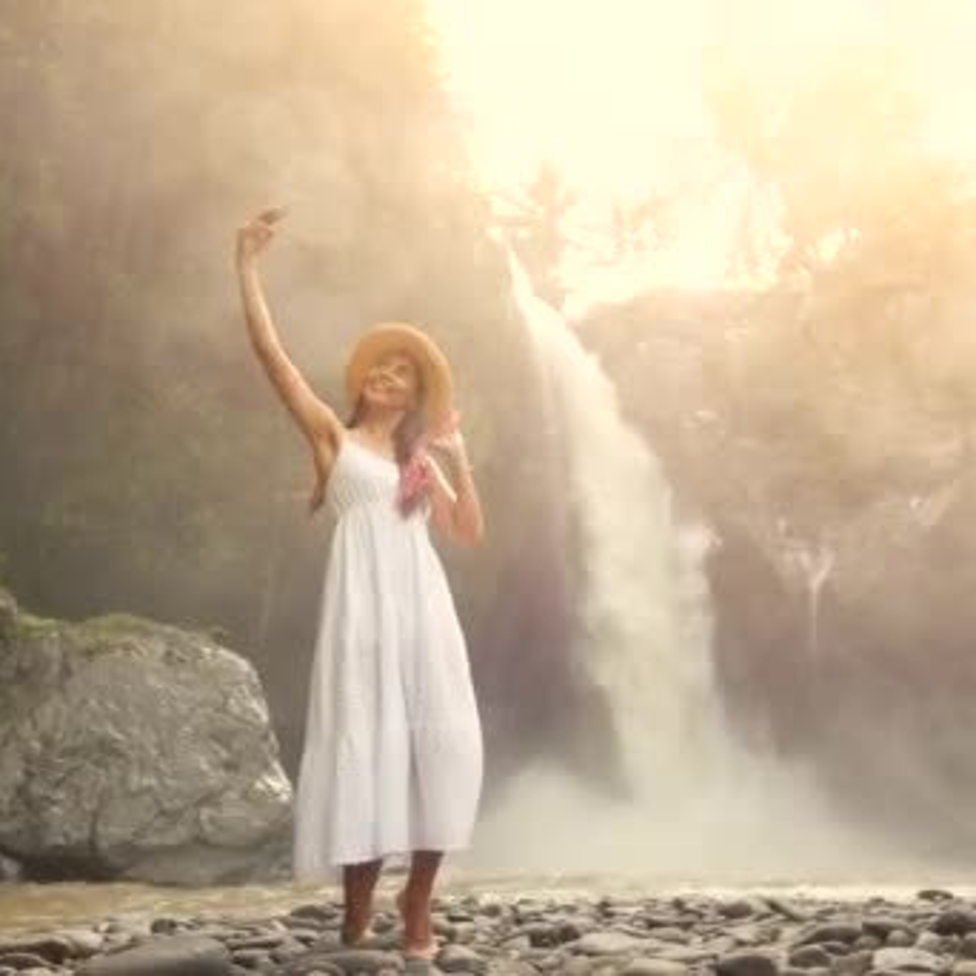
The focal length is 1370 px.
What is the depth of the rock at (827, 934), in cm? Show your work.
Endpoints: (805, 933), (863, 933)
True size: about 20.4 cm
Apparent size = 863 - 805 = 58 px
Depth = focal length * true size / apparent size = 1370 * 20.4 / 58 = 481.9 cm
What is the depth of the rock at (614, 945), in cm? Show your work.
Endpoints: (568, 943), (660, 943)
True size: about 31.4 cm
Apparent size = 660 - 568 = 92 px
Depth = focal length * true size / apparent size = 1370 * 31.4 / 92 = 467.6 cm
